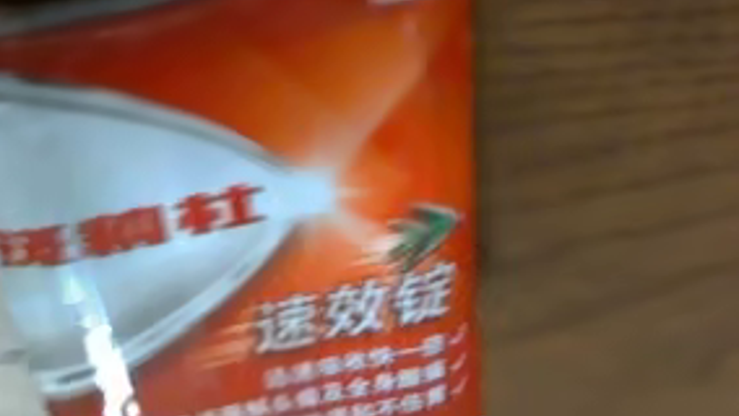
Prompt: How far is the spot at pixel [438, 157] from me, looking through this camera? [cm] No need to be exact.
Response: Maybe 11 centimetres.

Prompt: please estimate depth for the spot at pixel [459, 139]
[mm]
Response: About 115 millimetres.

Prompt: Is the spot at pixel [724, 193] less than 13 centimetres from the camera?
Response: no

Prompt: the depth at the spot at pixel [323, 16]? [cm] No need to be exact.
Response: 10 centimetres or so.

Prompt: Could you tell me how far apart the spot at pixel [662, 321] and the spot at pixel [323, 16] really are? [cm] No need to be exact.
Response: approx 12 centimetres

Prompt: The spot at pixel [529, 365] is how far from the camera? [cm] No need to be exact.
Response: Roughly 18 centimetres.

